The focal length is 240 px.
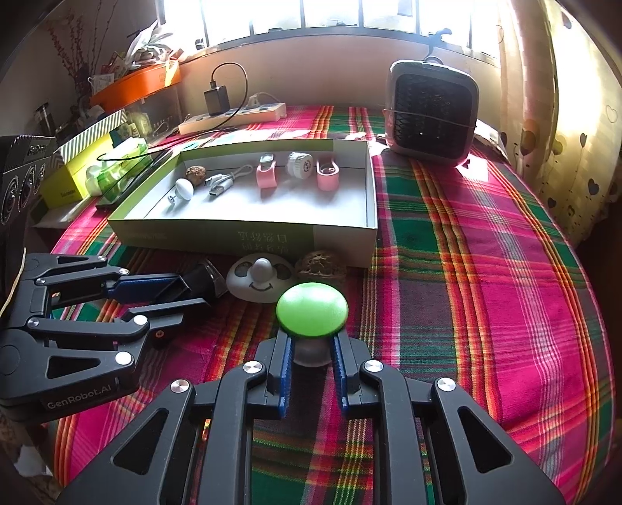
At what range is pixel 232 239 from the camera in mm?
157

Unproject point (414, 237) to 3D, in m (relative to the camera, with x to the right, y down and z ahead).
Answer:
(0.085, -0.019, 0.178)

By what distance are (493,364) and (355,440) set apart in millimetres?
96

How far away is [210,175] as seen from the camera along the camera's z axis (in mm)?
270

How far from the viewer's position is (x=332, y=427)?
0.097 meters

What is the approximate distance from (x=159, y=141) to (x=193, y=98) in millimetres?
200

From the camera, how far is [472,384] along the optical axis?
100 mm

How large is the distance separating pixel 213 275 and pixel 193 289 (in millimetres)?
16

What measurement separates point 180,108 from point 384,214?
2.305ft

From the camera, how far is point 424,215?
0.195 m

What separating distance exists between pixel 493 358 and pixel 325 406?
0.353 feet

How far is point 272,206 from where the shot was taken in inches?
8.44

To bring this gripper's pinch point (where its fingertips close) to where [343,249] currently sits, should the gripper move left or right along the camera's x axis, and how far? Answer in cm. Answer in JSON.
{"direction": "right", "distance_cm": 2.1}

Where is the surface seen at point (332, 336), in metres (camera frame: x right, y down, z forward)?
(0.010, 0.033, 0.100)

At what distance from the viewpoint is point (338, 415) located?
102mm

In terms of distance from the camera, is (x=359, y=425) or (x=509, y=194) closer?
(x=359, y=425)

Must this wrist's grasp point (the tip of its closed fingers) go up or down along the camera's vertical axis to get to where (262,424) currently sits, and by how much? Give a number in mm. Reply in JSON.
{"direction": "down", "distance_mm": 47}

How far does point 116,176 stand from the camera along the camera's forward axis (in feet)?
1.001

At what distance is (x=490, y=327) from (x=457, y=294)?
35 mm

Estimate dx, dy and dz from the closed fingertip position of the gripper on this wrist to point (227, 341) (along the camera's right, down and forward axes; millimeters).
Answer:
(-50, 12, 3)

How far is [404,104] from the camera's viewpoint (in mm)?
221

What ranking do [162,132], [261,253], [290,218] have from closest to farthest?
[261,253]
[290,218]
[162,132]

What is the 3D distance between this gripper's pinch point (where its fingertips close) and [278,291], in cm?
2.7

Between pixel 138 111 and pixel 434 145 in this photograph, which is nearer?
pixel 434 145

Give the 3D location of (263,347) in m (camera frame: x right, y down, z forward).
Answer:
(-0.019, 0.036, 0.095)

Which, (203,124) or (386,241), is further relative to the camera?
(203,124)

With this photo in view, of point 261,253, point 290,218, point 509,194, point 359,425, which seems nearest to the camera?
point 359,425
